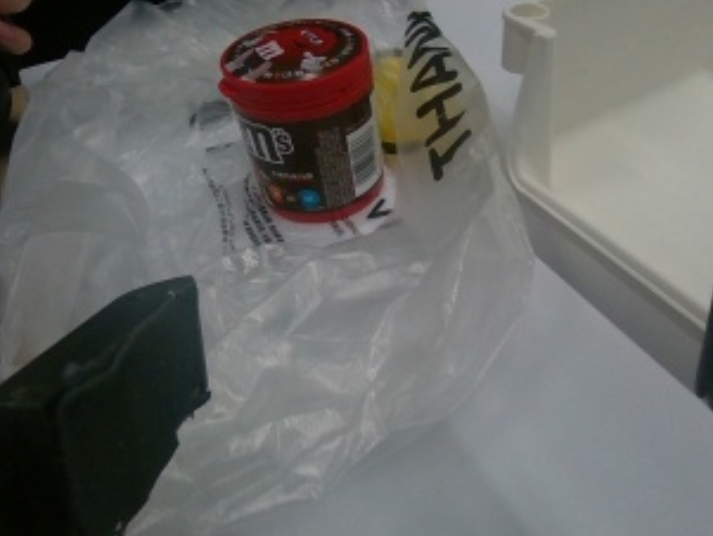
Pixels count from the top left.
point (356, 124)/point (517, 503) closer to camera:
Point (517, 503).
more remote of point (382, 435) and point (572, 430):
Point (572, 430).
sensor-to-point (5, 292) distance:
0.17 metres.
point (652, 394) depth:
0.17 metres.
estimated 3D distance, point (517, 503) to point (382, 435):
0.05 metres.
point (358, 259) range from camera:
0.19 metres.
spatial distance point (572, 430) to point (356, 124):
0.15 metres.
